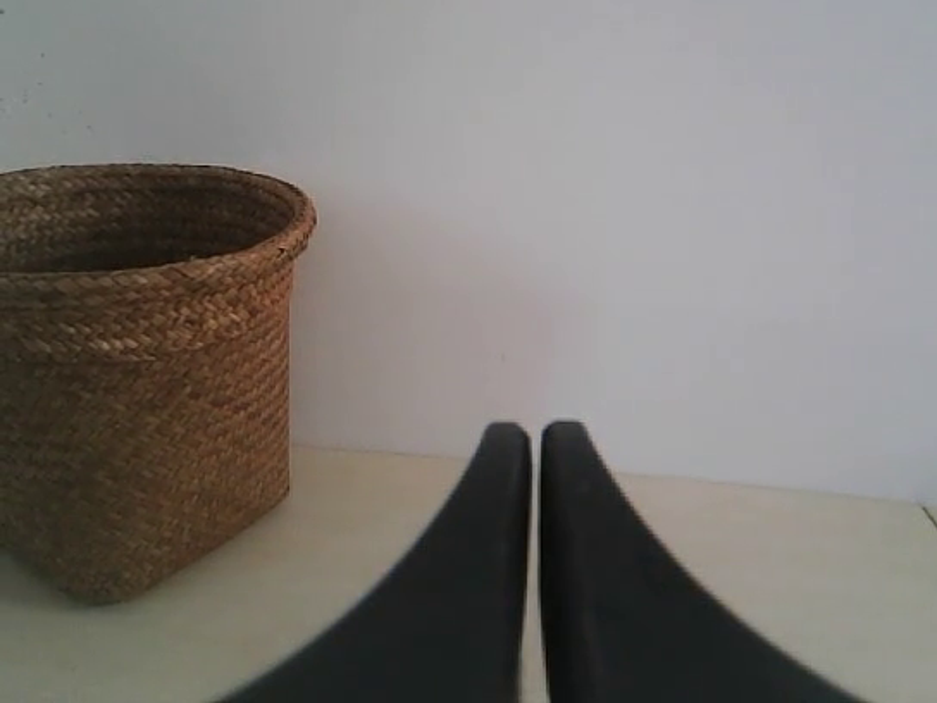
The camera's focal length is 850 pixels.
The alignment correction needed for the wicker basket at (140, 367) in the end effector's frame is 230 millimetres to the left and 162 millimetres down.
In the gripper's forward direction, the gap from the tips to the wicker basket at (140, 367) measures 338 millimetres.
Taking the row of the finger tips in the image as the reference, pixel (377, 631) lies below it.
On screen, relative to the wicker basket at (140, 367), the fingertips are lower.
